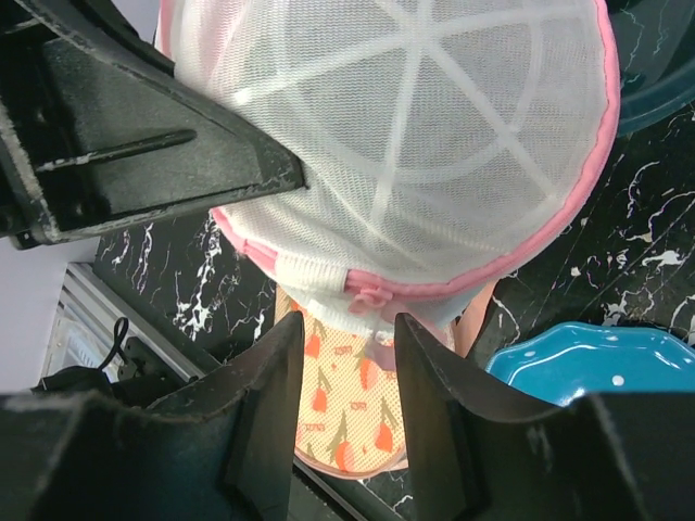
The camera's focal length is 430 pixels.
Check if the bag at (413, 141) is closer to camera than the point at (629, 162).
yep
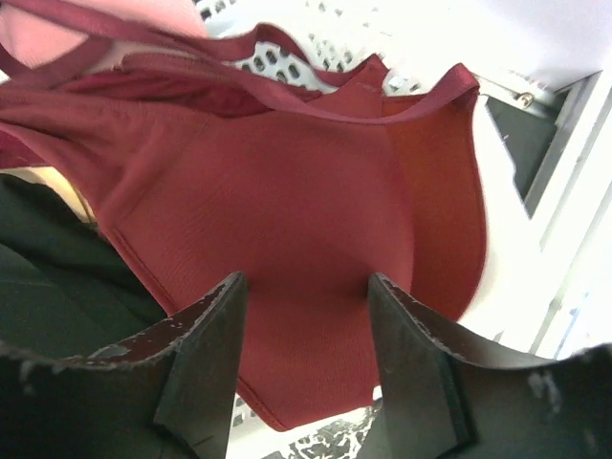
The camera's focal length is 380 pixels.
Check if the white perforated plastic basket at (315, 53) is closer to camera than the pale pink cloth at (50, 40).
nope
